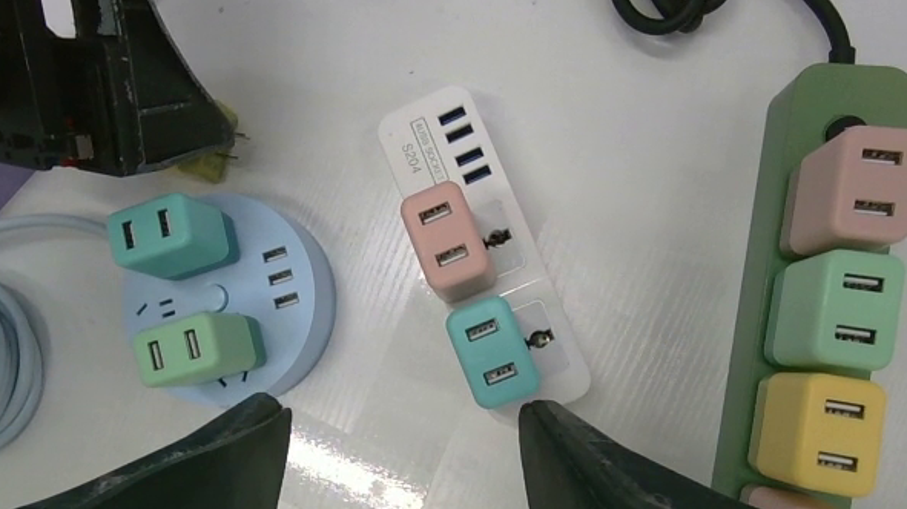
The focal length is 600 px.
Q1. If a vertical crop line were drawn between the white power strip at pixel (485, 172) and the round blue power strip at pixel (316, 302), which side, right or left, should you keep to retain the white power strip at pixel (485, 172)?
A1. Right

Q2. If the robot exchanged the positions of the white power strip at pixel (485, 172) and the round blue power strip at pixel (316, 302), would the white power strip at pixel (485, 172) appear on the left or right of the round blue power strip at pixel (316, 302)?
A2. Left

